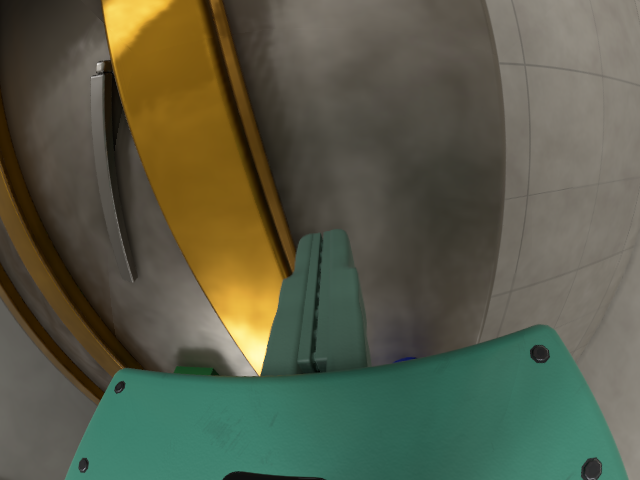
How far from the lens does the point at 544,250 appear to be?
114.1 centimetres

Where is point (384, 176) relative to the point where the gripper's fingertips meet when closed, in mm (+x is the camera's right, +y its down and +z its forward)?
(36, -36, 16)

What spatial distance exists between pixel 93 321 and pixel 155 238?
187 millimetres

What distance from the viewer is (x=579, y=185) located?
3.070 feet

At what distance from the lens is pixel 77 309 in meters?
0.216

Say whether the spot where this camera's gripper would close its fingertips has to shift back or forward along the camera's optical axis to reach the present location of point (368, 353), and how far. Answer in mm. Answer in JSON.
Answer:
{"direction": "back", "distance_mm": 73}

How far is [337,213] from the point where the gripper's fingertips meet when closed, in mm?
34

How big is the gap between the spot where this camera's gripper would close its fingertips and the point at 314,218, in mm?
35

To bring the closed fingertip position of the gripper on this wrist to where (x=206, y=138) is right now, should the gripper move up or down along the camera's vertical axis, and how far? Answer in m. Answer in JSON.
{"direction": "up", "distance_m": 0.049}

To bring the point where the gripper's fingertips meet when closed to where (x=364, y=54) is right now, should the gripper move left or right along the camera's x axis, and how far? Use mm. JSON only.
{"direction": "right", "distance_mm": 21}

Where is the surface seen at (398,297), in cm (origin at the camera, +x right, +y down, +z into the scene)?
(6.4, 4.7, 21.1)

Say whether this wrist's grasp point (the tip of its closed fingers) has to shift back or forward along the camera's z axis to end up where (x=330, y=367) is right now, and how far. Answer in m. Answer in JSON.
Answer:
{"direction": "back", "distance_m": 0.086}

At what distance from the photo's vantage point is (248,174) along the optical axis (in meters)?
0.137

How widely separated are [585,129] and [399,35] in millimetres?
1497

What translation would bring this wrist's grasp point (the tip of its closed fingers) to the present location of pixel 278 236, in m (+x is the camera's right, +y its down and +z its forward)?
(-0.030, 0.002, 0.017)

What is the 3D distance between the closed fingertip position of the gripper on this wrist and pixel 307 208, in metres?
0.036

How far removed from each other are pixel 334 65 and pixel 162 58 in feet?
0.313

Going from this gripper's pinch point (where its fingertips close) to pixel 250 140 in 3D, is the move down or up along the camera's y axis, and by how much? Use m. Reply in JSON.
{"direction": "up", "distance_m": 0.046}

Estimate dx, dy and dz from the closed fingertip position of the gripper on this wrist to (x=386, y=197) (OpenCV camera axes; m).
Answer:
(0.038, -0.023, 0.023)

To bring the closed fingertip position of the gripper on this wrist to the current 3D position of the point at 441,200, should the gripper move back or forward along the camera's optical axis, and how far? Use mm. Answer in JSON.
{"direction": "forward", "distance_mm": 21}
